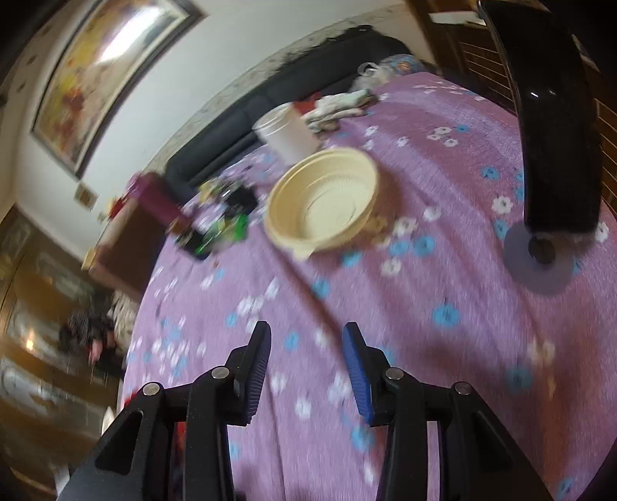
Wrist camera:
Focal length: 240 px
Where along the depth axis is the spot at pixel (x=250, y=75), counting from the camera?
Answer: 116cm
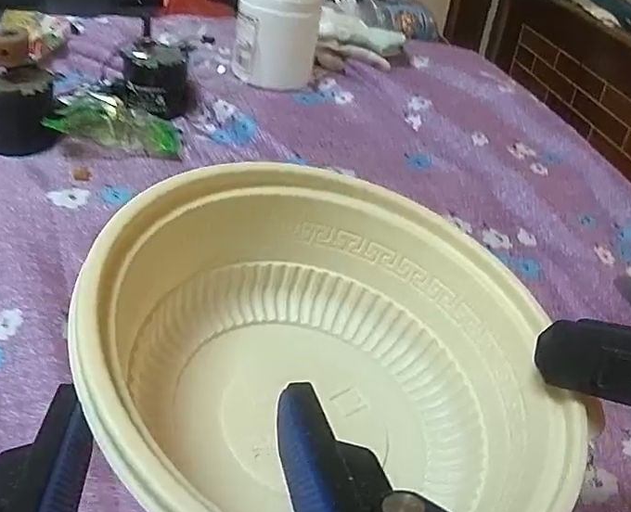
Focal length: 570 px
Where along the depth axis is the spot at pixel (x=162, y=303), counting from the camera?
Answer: 16cm
